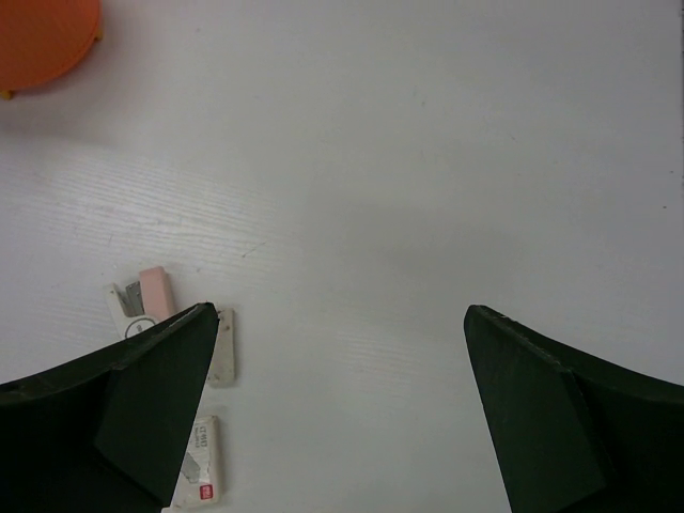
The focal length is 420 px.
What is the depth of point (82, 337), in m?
0.300
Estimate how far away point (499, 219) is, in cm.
36.5
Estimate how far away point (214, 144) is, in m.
0.348
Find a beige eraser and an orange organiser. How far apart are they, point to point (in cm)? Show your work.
Beige eraser: pixel (155, 285), depth: about 29.3 cm
Orange organiser: pixel (46, 34), depth: about 30.0 cm
Difference in the image plane: about 19.8 cm
Depth difference = 30.0 - 29.3 = 0.7 cm
Straight-line distance = sqrt(difference in the image plane^2 + depth difference^2) = sqrt(19.8^2 + 0.7^2) = 19.8 cm
